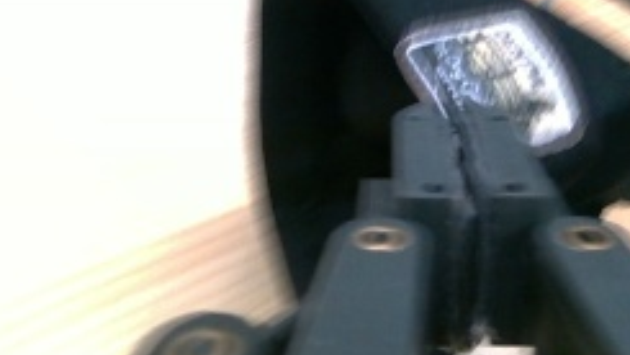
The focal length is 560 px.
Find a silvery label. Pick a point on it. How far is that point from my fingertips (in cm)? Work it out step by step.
Where the fingertips would meet: at (441, 155), depth ~ 11.4 cm
Silvery label: at (487, 73), depth ~ 13.4 cm
Ahead = object depth - fingertip depth = 13.4 - 11.4 = 2.0 cm
Right of the fingertips ~ 1.3 cm
Down from the fingertips ~ -1.8 cm
Total distance = sqrt(ahead**2 + right**2 + down**2) = sqrt(2.0**2 + 1.3**2 + (-1.8)**2) = 3.0 cm
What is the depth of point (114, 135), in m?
0.33
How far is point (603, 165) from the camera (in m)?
0.14
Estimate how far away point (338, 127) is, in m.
0.25
